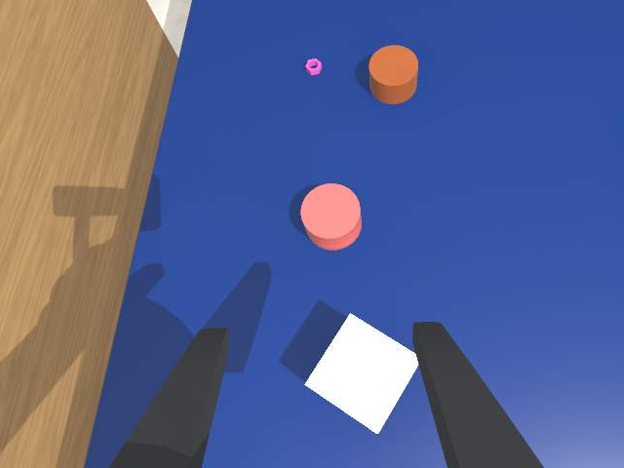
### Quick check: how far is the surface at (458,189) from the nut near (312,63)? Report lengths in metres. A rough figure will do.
0.14

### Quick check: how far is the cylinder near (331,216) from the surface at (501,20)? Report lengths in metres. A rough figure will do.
0.20

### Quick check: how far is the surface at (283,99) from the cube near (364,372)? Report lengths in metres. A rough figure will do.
0.20

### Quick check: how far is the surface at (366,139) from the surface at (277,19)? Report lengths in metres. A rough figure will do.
0.12

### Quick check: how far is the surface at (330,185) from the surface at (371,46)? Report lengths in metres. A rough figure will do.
0.12

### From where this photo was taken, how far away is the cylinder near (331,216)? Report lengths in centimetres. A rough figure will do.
31

